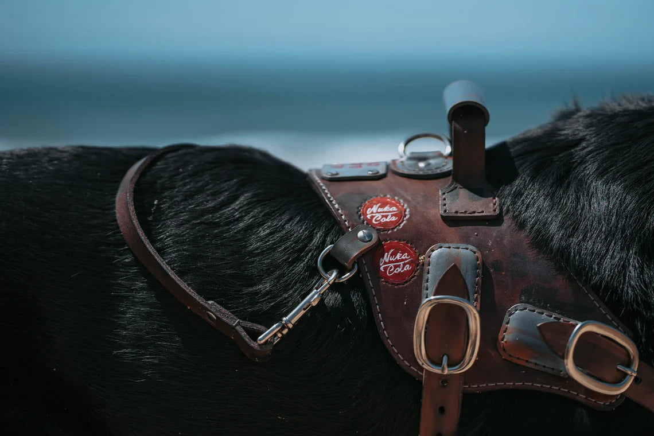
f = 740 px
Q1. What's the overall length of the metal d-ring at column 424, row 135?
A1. 38mm

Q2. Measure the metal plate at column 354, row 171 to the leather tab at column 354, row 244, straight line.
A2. 78mm

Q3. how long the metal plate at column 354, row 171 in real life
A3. 46mm

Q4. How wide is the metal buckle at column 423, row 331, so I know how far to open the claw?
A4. 45mm

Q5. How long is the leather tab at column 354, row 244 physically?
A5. 31mm

